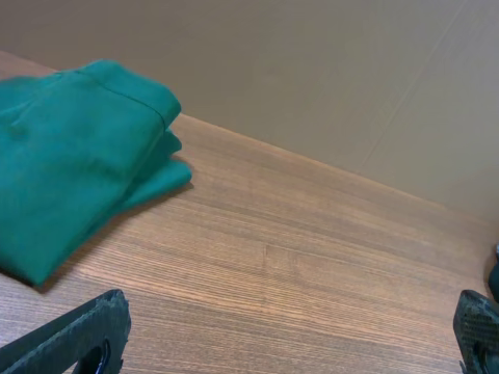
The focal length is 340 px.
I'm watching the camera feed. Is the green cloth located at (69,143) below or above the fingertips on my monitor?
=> Above.
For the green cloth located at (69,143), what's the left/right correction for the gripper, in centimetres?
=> 20.1 centimetres left.
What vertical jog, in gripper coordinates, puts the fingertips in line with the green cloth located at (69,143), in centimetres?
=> 2.4 centimetres down.
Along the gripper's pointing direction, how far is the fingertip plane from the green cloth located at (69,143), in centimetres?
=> 21.4 centimetres.
